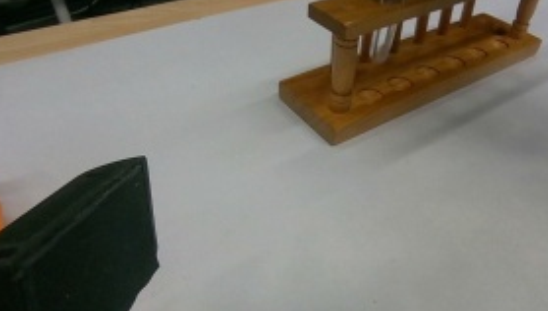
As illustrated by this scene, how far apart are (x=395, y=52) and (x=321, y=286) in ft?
0.71

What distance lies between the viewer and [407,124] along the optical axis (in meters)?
0.30

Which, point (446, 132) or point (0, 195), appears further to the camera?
point (446, 132)

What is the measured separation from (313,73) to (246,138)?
0.249ft

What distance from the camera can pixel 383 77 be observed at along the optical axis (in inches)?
12.46

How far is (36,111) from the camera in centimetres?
31.9

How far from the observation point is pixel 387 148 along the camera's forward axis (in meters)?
0.28

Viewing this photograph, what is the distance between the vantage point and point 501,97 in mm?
321

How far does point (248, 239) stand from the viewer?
230 millimetres

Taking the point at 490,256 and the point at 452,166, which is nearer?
the point at 490,256

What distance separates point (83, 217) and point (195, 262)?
0.16 meters

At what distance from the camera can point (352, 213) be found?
24.1 cm

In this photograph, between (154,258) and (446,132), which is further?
(446,132)

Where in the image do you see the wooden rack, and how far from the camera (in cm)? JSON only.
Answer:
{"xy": [417, 60], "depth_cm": 33.7}

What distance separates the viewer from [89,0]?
190.2 cm

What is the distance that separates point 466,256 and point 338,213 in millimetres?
73

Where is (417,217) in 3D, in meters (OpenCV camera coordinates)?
(0.082, 0.035, 0.236)

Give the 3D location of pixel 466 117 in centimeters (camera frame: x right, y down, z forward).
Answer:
(14.3, -2.9, 30.4)
